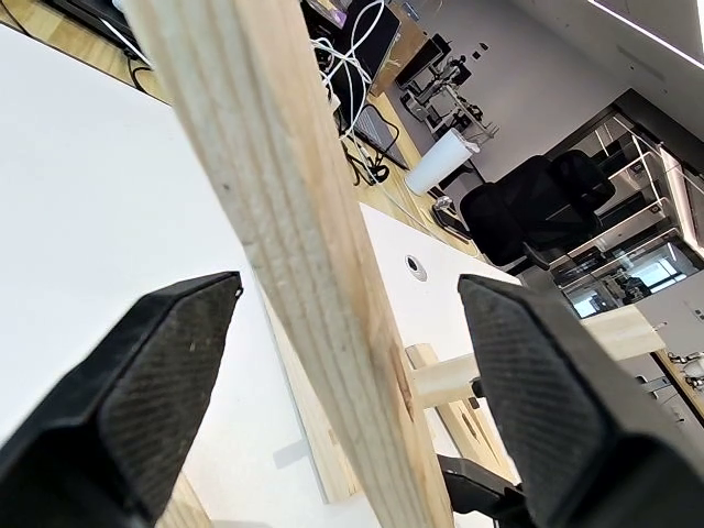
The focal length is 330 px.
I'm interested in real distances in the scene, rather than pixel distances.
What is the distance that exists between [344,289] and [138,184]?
33.9cm

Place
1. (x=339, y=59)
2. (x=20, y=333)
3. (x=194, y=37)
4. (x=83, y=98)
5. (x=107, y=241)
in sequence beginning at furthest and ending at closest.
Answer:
(x=339, y=59)
(x=83, y=98)
(x=107, y=241)
(x=20, y=333)
(x=194, y=37)

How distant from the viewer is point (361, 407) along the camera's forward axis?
80mm

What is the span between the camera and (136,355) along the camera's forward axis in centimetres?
5.5

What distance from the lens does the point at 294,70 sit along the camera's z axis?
62mm

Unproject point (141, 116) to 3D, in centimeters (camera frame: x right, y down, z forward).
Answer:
(-23.6, -17.7, 37.9)

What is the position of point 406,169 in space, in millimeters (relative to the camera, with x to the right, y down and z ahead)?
(169, -307, 998)

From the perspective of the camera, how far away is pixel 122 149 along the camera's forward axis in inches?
13.16

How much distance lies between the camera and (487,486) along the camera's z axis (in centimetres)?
17.6

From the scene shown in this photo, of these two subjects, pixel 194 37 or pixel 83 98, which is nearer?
pixel 194 37

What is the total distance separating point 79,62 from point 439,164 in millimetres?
732

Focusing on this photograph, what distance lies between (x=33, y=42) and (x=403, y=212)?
643 millimetres

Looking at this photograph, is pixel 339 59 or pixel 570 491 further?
pixel 339 59

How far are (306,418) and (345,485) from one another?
0.207ft

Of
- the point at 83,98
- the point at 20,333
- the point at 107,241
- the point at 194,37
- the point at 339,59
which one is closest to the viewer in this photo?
the point at 194,37

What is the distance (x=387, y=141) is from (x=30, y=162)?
90.5 centimetres

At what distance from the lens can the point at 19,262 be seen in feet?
0.72

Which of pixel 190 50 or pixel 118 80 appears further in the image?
pixel 118 80

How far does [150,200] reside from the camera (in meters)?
0.32

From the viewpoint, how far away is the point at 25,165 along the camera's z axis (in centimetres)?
25.9

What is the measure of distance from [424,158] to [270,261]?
2.990ft

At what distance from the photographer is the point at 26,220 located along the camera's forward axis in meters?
0.24

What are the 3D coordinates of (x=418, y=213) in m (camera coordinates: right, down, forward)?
(0.174, -0.148, 0.844)
